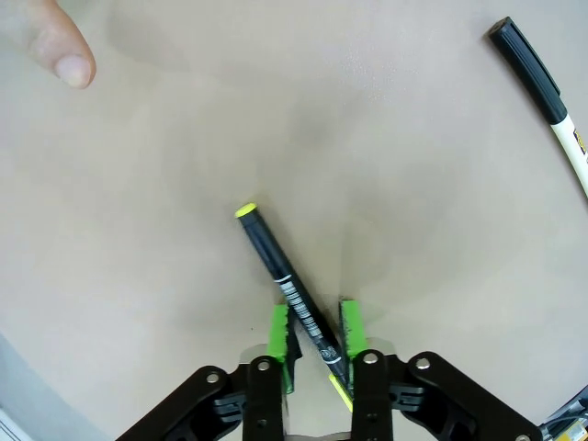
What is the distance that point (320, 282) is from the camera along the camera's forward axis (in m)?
0.15

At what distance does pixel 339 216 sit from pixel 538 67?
11.6 cm

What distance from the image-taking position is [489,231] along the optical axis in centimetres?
14.0

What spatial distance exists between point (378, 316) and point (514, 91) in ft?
0.42

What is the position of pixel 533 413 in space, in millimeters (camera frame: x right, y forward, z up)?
(192, 182, -152)

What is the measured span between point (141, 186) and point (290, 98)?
80 millimetres

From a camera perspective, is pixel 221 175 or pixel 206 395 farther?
pixel 221 175

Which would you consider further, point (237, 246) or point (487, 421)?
point (237, 246)

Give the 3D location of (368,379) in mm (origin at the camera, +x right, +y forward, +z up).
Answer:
(23, 91, -47)

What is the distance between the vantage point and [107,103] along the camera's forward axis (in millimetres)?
133

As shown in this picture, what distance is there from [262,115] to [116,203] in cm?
8.4

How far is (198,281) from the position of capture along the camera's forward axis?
0.521ft

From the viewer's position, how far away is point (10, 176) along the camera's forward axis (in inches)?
5.88

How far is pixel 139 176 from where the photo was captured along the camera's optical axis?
0.472 ft

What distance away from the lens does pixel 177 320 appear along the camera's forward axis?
0.17 m

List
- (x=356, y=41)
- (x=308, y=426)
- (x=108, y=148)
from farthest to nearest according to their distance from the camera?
(x=308, y=426) → (x=108, y=148) → (x=356, y=41)

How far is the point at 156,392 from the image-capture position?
191mm

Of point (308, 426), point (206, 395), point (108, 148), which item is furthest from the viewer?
point (308, 426)

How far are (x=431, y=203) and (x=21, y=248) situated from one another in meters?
0.24

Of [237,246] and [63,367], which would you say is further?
[63,367]

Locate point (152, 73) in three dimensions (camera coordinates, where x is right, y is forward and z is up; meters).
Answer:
(-0.061, 0.128, 0.066)

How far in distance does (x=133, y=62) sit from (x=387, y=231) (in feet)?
0.45

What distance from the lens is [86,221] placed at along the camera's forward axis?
154mm
